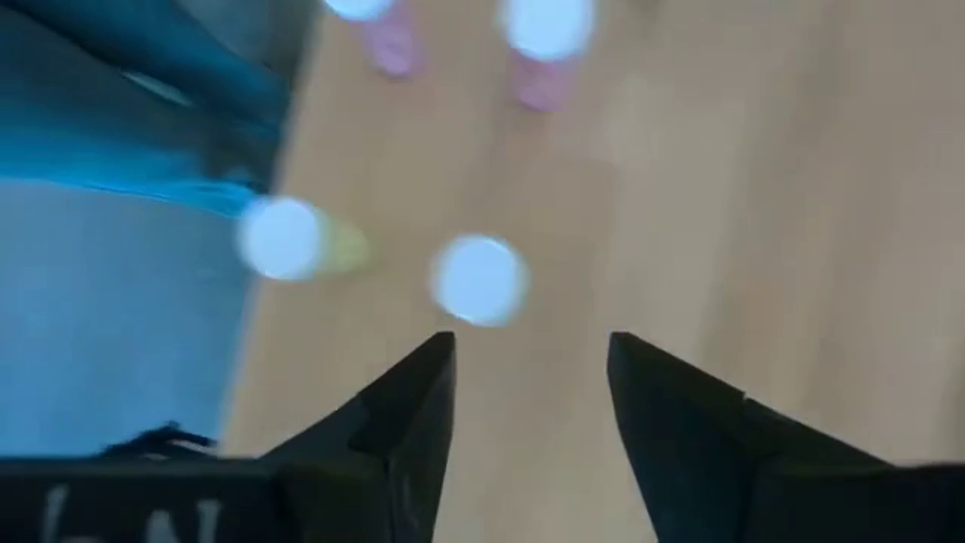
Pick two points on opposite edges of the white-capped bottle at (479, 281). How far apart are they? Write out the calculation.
Real span ~ 2.8 cm
Opposite edges: (469, 323), (491, 235)
Apparent span = sqrt((491 - 469)**2 + (323 - 235)**2) = 91 px
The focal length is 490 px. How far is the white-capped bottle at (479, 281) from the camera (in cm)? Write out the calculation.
Depth = focal length * real span / apparent span = 490 * 2.8 / 91 = 15.1 cm
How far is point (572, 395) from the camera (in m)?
0.207
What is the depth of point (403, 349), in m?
0.214
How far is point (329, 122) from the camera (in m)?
0.218
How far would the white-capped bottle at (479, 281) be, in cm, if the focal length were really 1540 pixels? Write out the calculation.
Depth = focal length * real span / apparent span = 1540 * 2.8 / 91 = 47.4 cm
